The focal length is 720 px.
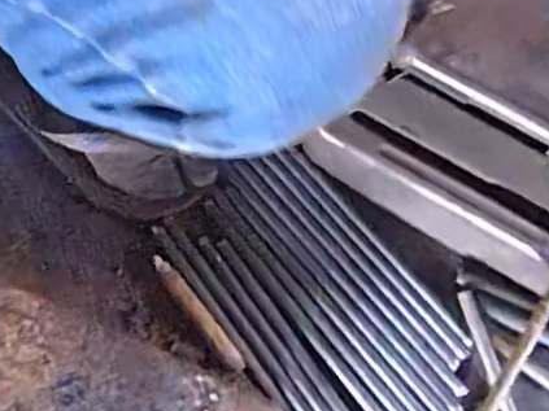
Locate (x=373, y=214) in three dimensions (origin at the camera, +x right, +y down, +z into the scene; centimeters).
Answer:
(9.1, 0.7, 68.2)

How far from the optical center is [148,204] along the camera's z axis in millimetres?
663

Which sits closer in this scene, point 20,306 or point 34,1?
point 34,1

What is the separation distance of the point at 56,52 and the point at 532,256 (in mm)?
486

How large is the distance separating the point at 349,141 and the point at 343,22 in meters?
0.43

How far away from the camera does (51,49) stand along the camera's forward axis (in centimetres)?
24.5

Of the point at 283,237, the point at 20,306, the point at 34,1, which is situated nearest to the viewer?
the point at 34,1

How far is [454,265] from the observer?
0.67 meters

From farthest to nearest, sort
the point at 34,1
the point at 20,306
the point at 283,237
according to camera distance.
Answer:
the point at 283,237, the point at 20,306, the point at 34,1

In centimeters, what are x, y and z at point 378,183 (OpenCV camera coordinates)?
(9.3, -2.2, 65.8)

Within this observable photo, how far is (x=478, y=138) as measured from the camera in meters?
0.63

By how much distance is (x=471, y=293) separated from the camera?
661mm

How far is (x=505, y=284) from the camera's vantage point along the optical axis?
0.65 meters

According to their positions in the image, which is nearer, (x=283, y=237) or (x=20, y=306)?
(x=20, y=306)

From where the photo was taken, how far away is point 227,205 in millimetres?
671

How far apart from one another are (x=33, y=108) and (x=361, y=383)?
15.42 inches

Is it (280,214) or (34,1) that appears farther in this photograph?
(280,214)

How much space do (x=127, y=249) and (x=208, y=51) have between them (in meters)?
0.47

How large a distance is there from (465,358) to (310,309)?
0.14 m

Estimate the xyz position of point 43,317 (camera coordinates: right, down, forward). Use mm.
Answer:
(-186, 88, 583)

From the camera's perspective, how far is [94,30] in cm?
22.3

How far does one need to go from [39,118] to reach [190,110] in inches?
18.84

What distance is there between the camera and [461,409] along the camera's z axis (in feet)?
2.08
